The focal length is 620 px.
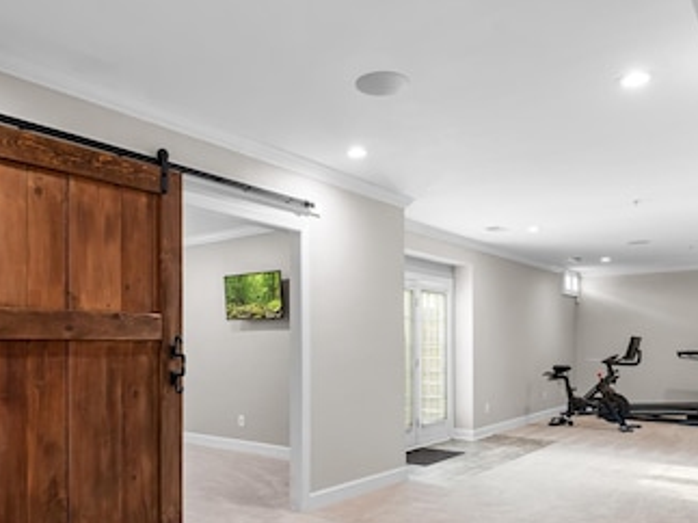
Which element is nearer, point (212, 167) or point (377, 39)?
point (377, 39)

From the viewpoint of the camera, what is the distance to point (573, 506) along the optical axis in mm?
4351

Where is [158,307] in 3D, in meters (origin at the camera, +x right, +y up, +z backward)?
(-1.05, -0.27, -3.39)

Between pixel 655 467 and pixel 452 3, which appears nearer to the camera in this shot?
pixel 452 3

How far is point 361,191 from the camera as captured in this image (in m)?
5.02

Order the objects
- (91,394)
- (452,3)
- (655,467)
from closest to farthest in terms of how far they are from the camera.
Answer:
(452,3) → (91,394) → (655,467)

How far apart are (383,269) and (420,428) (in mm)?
2735

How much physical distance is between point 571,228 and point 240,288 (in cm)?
370

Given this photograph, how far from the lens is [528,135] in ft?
13.0

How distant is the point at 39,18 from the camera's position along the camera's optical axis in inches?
103

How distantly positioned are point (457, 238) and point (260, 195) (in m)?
3.90

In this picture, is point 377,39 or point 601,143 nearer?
point 377,39

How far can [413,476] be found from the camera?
5.40 m

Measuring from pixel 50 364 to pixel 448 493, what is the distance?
10.5ft

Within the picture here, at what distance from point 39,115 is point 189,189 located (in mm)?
918

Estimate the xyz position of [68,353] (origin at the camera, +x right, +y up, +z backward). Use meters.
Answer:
(-1.37, -0.46, -2.97)

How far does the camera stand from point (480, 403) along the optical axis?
776 centimetres

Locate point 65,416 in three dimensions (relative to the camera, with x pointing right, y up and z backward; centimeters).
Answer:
(-138, -76, -291)

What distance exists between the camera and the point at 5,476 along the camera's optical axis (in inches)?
104

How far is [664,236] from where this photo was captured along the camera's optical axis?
24.3 ft

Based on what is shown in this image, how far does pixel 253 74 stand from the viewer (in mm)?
3111

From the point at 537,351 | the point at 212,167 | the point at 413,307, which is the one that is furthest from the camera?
the point at 537,351

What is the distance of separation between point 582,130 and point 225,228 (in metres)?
4.11
